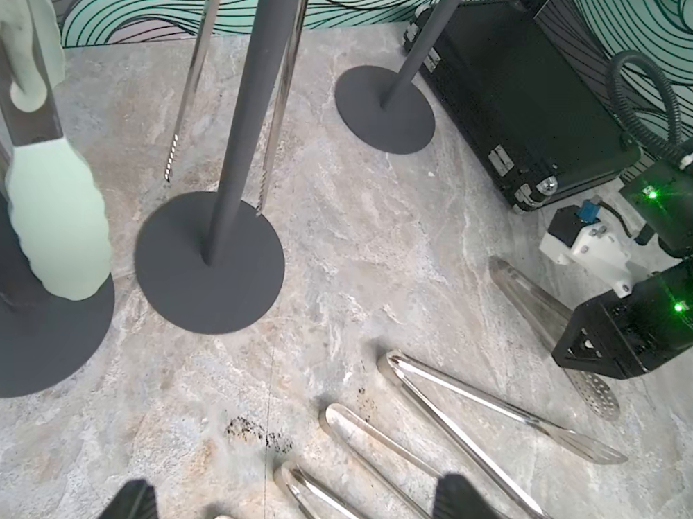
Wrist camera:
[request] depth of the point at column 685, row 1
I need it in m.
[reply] The point at column 685, row 1 is at a depth of 0.681 meters.
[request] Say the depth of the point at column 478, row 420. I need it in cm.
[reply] The estimated depth of the point at column 478, row 420 from the camera is 47.3 centimeters.
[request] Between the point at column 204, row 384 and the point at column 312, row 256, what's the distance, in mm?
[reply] A string stretched from the point at column 204, row 384 to the point at column 312, row 256 would measure 160 millimeters.
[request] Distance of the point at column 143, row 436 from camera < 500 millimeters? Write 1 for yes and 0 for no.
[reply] 1
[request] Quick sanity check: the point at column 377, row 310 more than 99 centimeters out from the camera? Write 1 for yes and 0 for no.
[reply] 0
